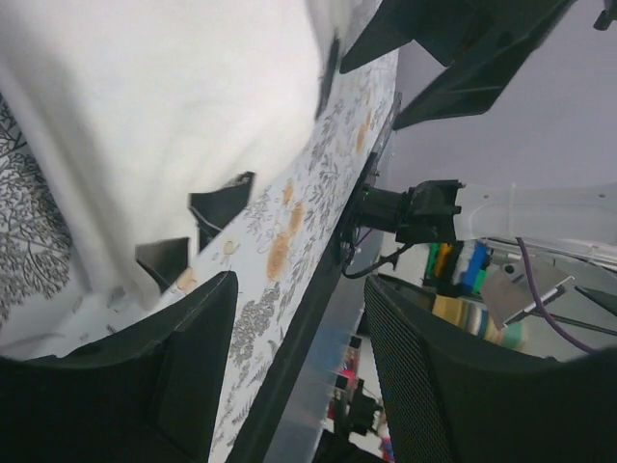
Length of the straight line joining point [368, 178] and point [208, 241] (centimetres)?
45.3 centimetres
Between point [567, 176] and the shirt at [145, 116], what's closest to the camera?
the shirt at [145, 116]
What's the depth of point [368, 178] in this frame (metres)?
0.596 metres
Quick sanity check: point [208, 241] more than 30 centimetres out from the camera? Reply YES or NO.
NO
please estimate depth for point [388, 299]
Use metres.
0.111 metres
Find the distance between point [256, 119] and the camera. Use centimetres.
17.2 centimetres
